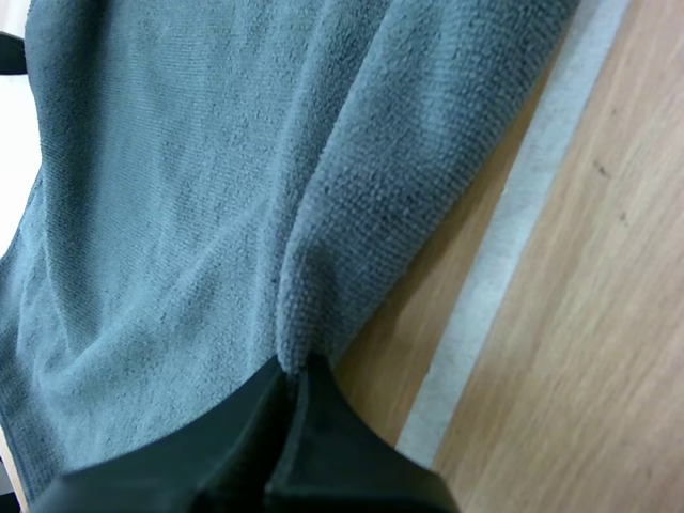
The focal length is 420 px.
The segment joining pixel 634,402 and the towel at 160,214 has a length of 20 cm.
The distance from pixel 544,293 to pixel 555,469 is 4 cm.
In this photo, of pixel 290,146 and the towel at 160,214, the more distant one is the towel at 160,214.
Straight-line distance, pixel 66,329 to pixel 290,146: 19 cm.
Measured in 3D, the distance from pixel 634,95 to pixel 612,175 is 2 cm.
